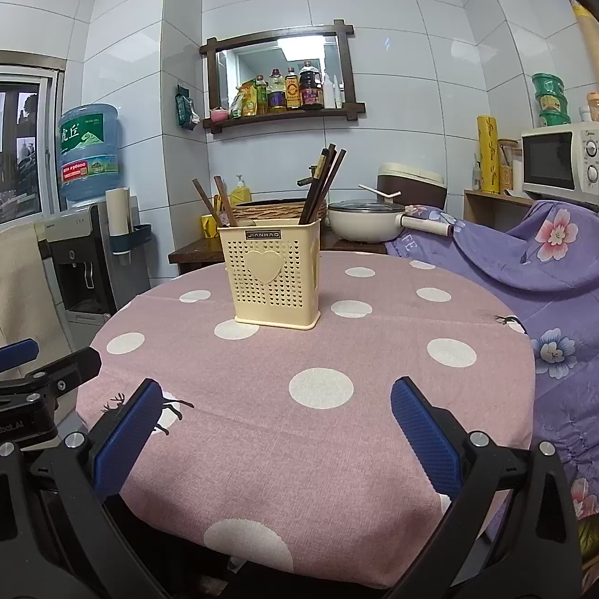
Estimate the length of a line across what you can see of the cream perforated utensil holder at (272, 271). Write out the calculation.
Physical span: about 13.8 cm
Edges: (228, 273), (318, 273)
Span in the image = 318 - 228 = 90 px
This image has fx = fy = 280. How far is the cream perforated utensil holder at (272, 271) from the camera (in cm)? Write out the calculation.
Distance = focal length * physical span / span in the image = 280 * 13.8 / 90 = 42.9 cm
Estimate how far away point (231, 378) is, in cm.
32.9
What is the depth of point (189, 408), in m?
0.28
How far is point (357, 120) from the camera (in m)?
1.11
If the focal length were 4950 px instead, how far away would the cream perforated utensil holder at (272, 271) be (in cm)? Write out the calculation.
Distance = focal length * physical span / span in the image = 4950 * 13.8 / 90 = 759.0 cm
